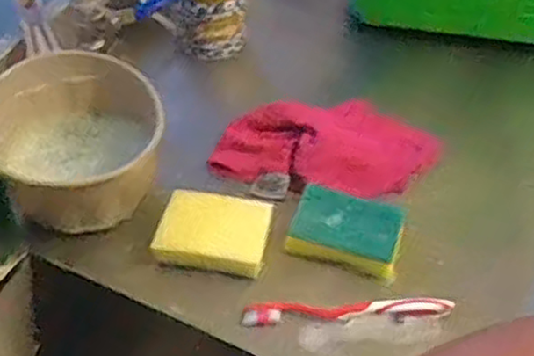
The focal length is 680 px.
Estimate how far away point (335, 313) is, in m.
0.61
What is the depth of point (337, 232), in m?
0.65
